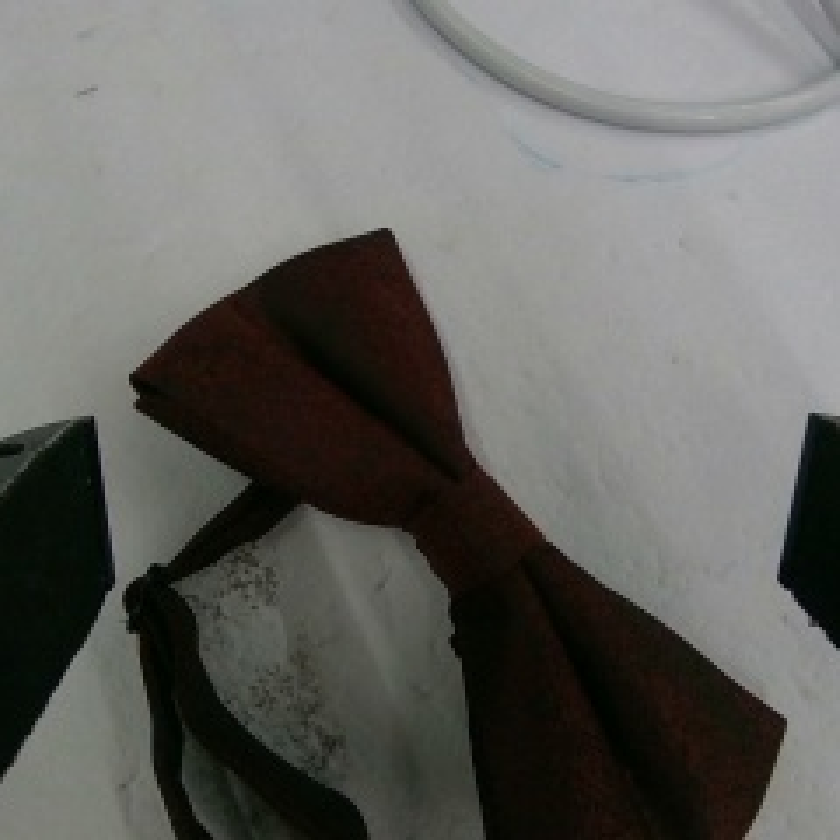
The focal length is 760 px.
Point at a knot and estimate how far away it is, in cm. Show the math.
Pixel: (470, 526)
Opposite edges: (444, 487), (500, 571)
Size in pixels = √((500 - 444)² + (571 - 487)²) = 101 px
True size ≈ 1.6 cm
Distance = focal length × true size / size in pixels = 760 × 1.6 / 101 = 12.0 cm
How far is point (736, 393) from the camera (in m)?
0.147
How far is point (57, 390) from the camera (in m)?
0.147
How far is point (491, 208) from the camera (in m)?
0.158
